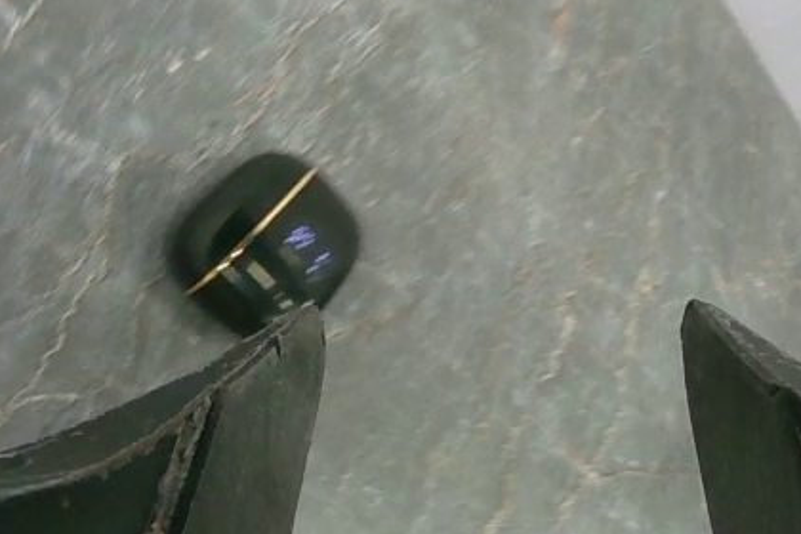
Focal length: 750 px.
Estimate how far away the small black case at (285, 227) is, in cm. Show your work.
Physical size ≈ 5.0 cm
Edge pixels: (206, 307), (330, 183)
Size in the image = sqrt((330 - 206)^2 + (307 - 183)^2) = 175 px
Distance from the camera = focal length * physical size / size in the image = 750 * 5.0 / 175 = 21.4 cm
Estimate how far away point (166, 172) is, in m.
0.209
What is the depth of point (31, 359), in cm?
17.0
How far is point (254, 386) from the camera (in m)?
0.109
